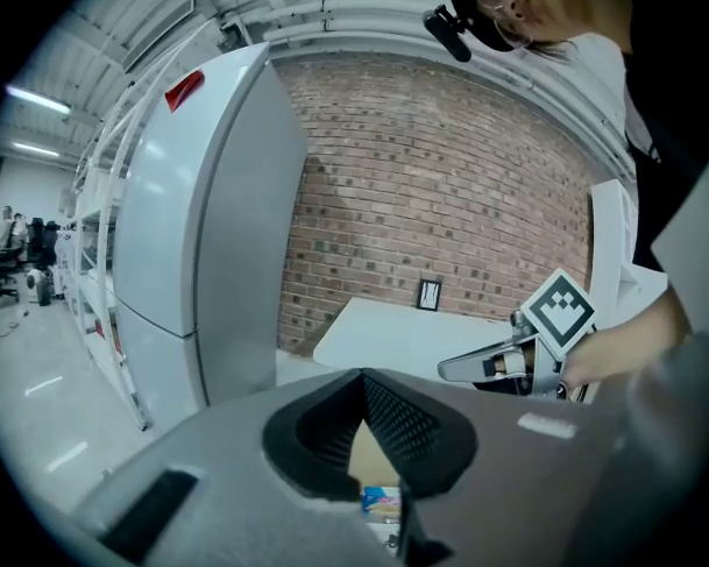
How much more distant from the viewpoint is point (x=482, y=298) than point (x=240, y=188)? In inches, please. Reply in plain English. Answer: In this image, point (x=482, y=298) is behind point (x=240, y=188) by roughly 15.9 inches.
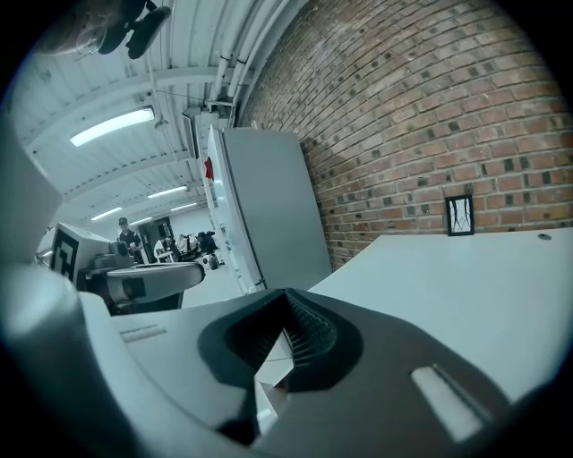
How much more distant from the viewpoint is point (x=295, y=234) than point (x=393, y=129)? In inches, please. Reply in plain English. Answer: In this image, point (x=295, y=234) is behind point (x=393, y=129) by roughly 13.8 inches.
